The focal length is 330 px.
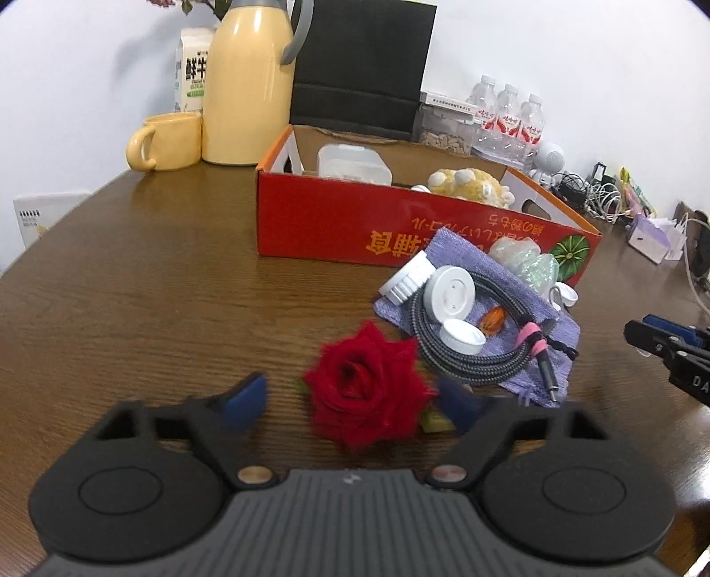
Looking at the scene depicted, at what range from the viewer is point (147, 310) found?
0.192m

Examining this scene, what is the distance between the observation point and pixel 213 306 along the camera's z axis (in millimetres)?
206

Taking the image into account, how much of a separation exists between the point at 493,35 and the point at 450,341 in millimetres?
722

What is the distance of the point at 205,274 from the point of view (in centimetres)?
23.1

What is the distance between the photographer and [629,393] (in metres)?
0.192

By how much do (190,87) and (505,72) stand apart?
0.649m

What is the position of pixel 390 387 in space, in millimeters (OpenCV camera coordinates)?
(15, 37, 132)

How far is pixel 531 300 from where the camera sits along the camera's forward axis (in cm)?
22.3

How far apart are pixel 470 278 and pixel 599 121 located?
828 mm

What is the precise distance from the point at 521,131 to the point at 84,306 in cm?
79.9

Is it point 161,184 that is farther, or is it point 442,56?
point 442,56

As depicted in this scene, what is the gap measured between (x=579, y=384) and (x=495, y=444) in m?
0.185

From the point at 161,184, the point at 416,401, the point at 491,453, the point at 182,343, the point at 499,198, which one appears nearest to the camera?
the point at 491,453

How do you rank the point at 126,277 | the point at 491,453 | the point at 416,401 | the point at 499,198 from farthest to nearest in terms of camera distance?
the point at 499,198 → the point at 126,277 → the point at 416,401 → the point at 491,453

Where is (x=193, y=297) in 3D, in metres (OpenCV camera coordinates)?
(-0.110, 0.001, 0.210)

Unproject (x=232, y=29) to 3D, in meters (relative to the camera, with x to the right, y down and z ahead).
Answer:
(-0.168, -0.371, 0.326)

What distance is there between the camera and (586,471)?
0.165ft

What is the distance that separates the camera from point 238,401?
0.114 metres

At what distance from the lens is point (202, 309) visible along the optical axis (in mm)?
202

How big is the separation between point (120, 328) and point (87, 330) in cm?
2.7

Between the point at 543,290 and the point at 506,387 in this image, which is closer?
the point at 506,387

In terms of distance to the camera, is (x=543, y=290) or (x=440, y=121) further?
(x=440, y=121)

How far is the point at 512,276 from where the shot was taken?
22.7cm
